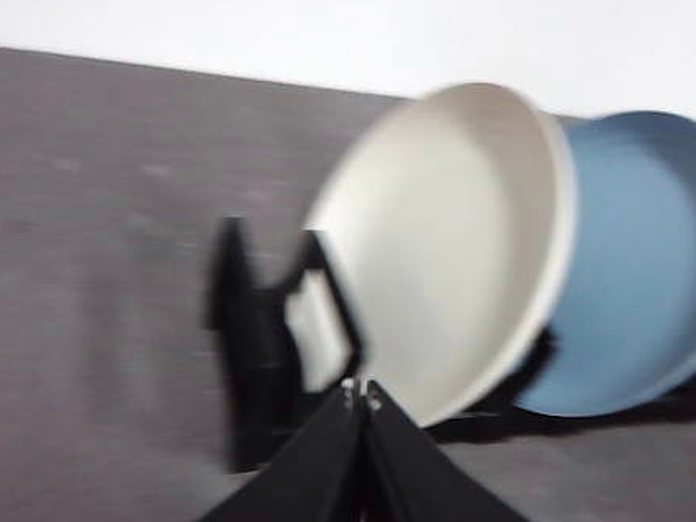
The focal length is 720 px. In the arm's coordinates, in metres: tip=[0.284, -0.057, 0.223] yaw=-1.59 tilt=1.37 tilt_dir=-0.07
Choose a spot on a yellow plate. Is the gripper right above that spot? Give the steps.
Yellow plate: at (452, 243)
Where the gripper would land: below the image
Offset right in the image ≈ 0.079 m
Offset up in the image ≈ 0.256 m
Image right, in the arm's axes = (cos(yaw), sin(yaw)) = (cos(-1.59), sin(-1.59)) = (-0.019, -1.000)
Image up, in the arm's axes = (-sin(yaw), cos(yaw)) = (1.000, -0.019)
Move = offset right · image right + offset up · image up = 0.079 · (-0.019, -1.000) + 0.256 · (1.000, -0.019) = (0.254, -0.084) m
Target = tip + move = (0.284, -0.057) + (0.254, -0.084) = (0.538, -0.141) m
Length of the move = √(0.254² + (-0.084)²) = 0.268 m
Lined up (within 0.02 m)? 0.268 ≥ 0.02, so no
